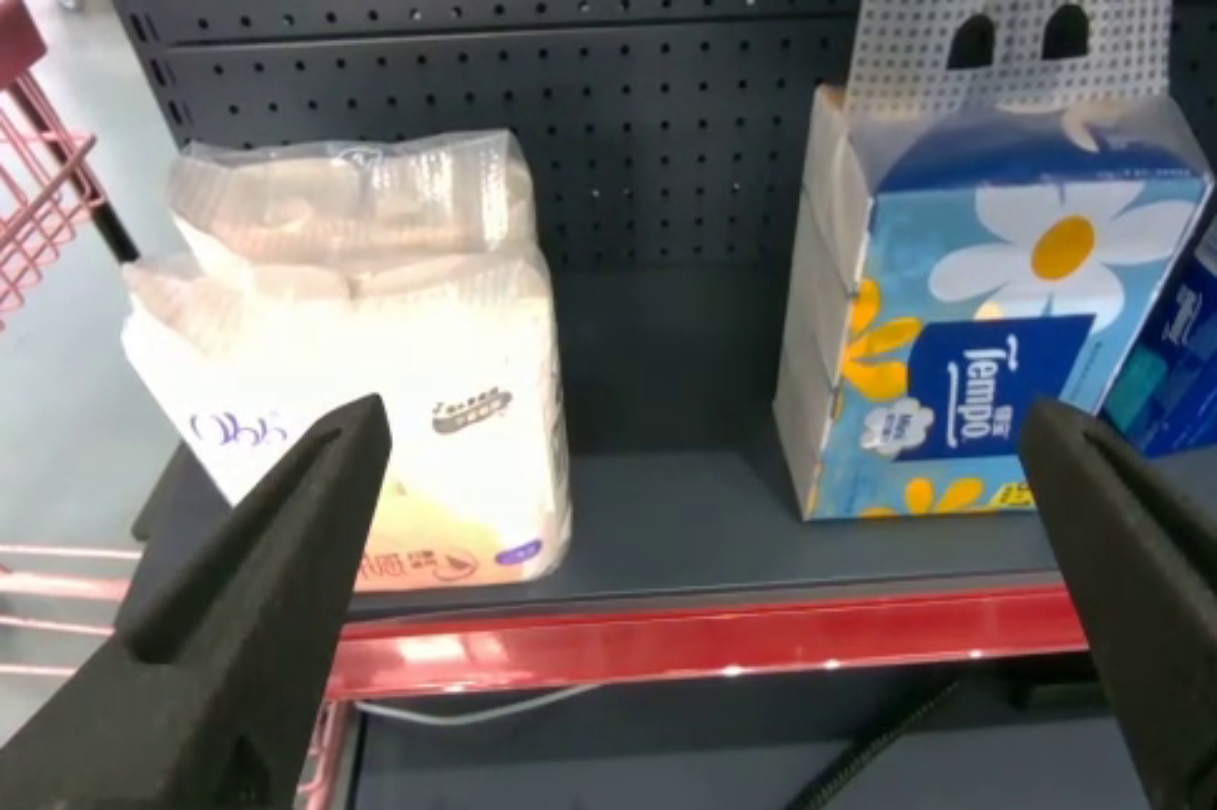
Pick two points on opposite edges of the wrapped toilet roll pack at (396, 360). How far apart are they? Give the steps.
Physical size ≈ 15.5 cm
Endpoints: (142, 377), (556, 350)
Size in the image = √((556 − 142)² + (377 − 350)²) = 415 px
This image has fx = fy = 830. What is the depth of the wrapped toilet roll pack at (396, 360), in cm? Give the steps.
Depth = focal length × physical size / size in the image = 830 × 15.5 / 415 = 31.0 cm
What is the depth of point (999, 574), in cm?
39.9
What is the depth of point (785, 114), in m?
0.49
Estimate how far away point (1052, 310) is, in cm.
32.5
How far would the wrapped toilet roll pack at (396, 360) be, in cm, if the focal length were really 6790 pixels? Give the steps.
Depth = focal length × physical size / size in the image = 6790 × 15.5 / 415 = 253.6 cm
